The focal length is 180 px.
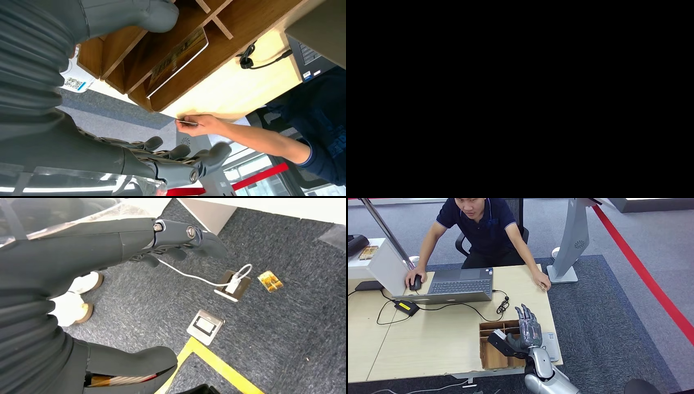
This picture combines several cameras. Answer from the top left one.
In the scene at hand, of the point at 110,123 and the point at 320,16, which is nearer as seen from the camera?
the point at 320,16

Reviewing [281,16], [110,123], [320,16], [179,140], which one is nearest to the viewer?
[281,16]

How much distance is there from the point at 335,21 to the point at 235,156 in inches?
127.71

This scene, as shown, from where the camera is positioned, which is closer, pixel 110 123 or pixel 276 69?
pixel 276 69

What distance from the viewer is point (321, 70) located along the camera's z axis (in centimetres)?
42.8

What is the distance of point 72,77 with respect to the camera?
0.243m

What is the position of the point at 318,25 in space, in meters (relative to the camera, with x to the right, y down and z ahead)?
(0.213, -0.110, 0.255)

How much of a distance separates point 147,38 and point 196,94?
0.246 m

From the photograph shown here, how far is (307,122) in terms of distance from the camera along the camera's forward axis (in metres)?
0.560

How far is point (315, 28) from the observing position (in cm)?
25.3

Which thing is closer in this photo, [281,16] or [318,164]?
[281,16]

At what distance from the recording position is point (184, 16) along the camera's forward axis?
0.473 feet

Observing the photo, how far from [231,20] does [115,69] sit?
113 mm

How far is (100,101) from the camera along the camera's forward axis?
58.07 inches

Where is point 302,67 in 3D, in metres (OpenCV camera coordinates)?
(0.297, -0.076, 0.397)

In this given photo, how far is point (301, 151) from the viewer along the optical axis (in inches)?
18.82

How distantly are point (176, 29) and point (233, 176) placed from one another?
385.8cm

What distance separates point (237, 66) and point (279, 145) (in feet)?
0.895

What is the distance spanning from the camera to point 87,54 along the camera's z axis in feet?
0.508

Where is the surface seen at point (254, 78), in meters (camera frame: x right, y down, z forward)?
(0.189, -0.051, 0.403)

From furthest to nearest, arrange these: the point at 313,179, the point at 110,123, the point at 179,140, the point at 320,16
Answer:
the point at 110,123 > the point at 179,140 > the point at 313,179 > the point at 320,16

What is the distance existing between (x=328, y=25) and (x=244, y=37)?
20.7 cm

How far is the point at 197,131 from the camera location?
0.470 metres
